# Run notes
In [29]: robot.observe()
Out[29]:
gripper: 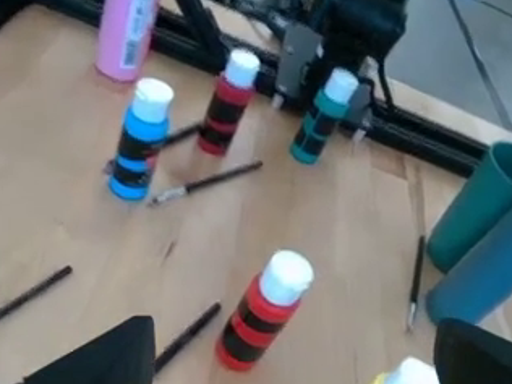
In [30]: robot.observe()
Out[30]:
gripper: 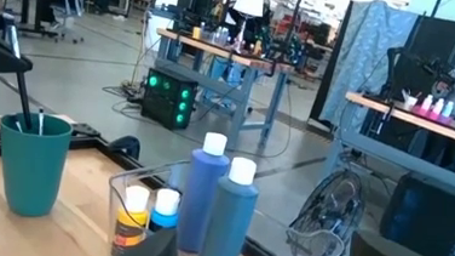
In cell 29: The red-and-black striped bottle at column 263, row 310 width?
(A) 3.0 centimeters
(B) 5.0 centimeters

A

